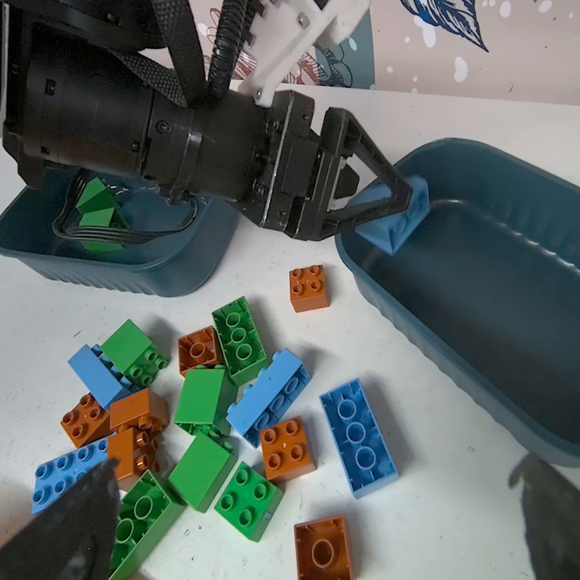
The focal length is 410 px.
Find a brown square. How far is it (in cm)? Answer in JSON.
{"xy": [325, 568], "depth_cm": 23.8}
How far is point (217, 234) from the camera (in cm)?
39.9
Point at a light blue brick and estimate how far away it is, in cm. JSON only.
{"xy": [61, 471], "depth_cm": 30.2}
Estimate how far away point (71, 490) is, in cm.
8.0
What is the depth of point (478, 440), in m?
0.28
